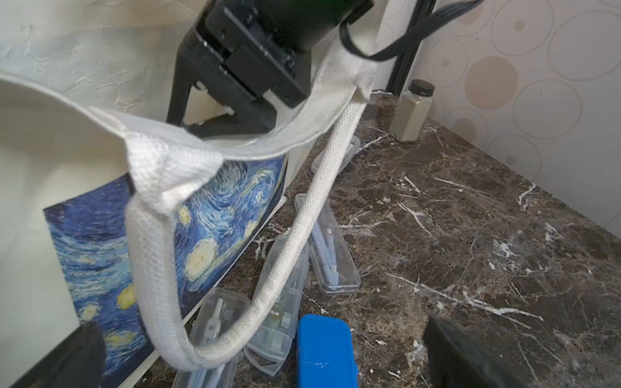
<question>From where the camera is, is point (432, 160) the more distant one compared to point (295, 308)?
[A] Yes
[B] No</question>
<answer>[A]</answer>
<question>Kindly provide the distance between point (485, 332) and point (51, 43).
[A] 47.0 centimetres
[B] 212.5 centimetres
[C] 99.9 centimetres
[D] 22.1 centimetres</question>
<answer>[A]</answer>
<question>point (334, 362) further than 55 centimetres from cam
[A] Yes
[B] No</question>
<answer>[B]</answer>
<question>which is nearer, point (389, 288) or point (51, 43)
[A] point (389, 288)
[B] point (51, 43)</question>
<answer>[B]</answer>
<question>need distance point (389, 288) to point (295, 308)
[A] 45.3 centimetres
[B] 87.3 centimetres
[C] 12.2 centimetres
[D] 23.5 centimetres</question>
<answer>[C]</answer>
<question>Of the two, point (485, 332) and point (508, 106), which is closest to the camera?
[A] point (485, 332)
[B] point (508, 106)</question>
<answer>[A]</answer>
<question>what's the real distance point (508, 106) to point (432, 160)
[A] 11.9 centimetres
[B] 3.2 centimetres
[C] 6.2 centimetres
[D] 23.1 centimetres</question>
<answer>[D]</answer>
